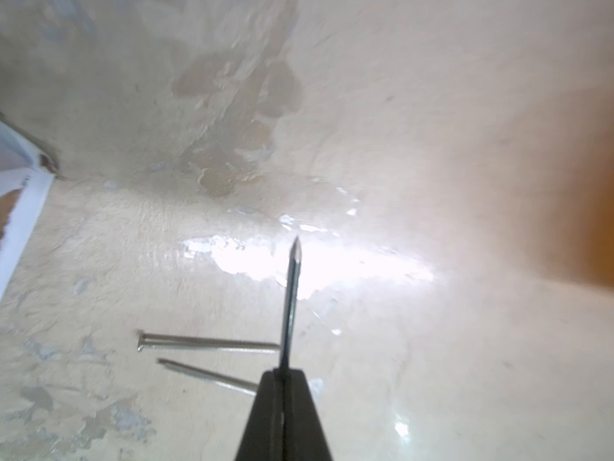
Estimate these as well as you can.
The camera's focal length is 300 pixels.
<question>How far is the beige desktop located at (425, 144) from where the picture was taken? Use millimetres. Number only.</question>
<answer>124</answer>
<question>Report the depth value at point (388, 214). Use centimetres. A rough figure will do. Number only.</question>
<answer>13</answer>
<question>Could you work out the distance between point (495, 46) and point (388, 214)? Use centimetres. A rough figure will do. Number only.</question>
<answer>7</answer>
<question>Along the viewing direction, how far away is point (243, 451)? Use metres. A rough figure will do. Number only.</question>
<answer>0.06</answer>
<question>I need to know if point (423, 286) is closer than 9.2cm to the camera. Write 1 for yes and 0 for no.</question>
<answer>0</answer>
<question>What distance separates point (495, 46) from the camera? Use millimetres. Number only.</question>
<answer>112</answer>
